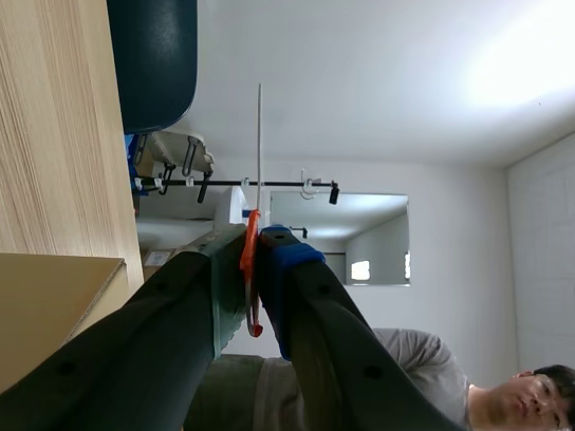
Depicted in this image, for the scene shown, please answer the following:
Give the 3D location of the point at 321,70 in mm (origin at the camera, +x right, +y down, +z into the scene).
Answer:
(132, -559, 1603)

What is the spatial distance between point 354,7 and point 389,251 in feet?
5.78

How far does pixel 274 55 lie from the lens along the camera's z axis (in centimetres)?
151.5

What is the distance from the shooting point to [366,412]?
0.189ft

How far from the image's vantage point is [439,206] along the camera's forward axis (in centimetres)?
258.0

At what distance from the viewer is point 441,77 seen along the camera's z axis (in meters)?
1.62

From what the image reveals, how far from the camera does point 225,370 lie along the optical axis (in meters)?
1.11

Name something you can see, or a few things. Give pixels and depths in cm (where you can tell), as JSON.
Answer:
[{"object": "person", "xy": [425, 378], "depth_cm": 95.6}, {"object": "thin disc", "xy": [258, 147]}]

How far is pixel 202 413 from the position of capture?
104.7cm

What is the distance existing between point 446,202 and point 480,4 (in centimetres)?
152.0

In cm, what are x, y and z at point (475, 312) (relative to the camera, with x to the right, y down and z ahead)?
(114.9, 59.3, 248.7)

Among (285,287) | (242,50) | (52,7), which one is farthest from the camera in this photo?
(242,50)

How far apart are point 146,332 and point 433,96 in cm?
190.1

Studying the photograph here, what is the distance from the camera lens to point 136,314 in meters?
0.08

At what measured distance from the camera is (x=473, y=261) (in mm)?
2531

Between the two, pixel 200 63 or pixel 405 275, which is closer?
pixel 200 63

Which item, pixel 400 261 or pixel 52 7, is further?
pixel 400 261

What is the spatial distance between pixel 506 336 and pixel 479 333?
0.17 metres
